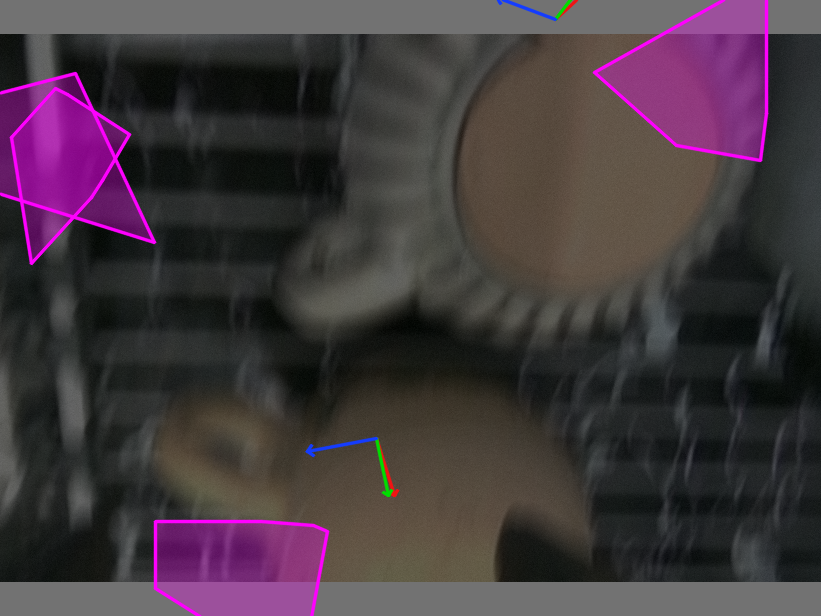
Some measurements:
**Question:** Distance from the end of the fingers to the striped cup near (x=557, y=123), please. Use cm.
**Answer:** 10.3 cm

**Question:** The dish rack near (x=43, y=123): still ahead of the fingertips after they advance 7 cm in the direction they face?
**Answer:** yes

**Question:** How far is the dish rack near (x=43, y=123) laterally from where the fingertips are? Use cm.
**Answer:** 6.9 cm left

